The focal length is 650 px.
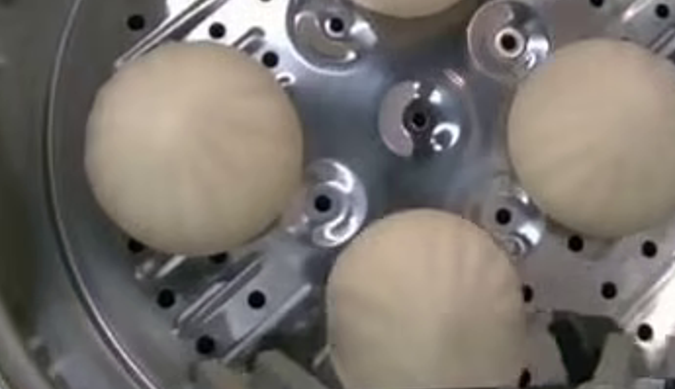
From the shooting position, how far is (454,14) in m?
0.257

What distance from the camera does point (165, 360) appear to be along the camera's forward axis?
9.57 inches

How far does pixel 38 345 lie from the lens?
0.633 ft

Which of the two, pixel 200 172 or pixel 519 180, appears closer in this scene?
pixel 200 172

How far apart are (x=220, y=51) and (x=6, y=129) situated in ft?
0.252

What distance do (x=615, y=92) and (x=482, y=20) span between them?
69mm

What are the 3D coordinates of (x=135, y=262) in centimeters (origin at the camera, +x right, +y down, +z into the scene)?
(-7.4, 2.5, 25.0)

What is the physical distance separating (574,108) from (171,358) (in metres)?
0.170

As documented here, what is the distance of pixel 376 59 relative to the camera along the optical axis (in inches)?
10.13

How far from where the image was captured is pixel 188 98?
7.98 inches

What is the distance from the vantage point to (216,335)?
24.8 centimetres

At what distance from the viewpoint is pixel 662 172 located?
0.690ft

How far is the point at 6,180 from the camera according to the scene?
0.730ft

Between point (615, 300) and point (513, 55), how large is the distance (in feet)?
0.346

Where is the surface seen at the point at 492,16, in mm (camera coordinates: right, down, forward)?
(63, -72, 256)

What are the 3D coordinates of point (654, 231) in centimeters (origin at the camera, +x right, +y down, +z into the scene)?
(12.6, 1.5, 24.5)

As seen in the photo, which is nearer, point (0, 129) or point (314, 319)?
point (0, 129)

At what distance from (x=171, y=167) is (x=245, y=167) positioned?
22mm

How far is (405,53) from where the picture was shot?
25.7 cm

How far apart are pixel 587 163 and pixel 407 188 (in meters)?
0.070

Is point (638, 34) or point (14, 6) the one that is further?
point (638, 34)
